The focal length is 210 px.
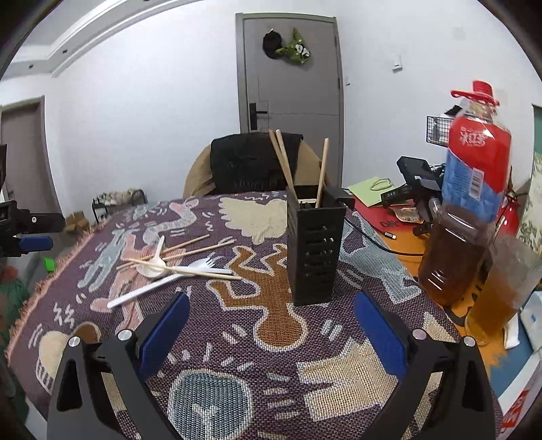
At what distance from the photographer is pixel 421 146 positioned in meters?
0.70

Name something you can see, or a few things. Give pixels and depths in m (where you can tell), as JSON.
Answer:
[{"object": "black slotted utensil holder", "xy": [315, 249], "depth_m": 0.198}, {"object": "green notebook", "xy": [373, 191], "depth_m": 0.534}, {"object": "chair", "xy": [257, 162], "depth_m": 0.636}, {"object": "large red-capped tea bottle", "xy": [464, 203]}]

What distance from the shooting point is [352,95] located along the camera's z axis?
1275mm

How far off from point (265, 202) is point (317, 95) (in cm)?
146.9

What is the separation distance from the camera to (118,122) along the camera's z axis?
137.9 cm

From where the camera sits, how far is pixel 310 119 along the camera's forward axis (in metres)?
1.55

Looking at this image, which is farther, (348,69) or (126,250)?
(348,69)

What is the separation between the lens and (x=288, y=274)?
10.77 inches

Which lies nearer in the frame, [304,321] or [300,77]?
[304,321]

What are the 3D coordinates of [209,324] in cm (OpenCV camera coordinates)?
(-6.9, 10.6, 21.4)

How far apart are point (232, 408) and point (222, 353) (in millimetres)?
62

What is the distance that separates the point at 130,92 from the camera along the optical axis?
1257 mm

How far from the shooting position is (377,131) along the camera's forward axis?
105.9 centimetres

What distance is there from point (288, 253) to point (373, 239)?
0.595 ft

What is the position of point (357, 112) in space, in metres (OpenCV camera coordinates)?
(0.646, -0.899, 1.272)

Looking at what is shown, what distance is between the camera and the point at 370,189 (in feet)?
1.79

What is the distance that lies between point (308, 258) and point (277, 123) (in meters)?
1.65

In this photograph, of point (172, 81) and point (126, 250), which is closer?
point (126, 250)
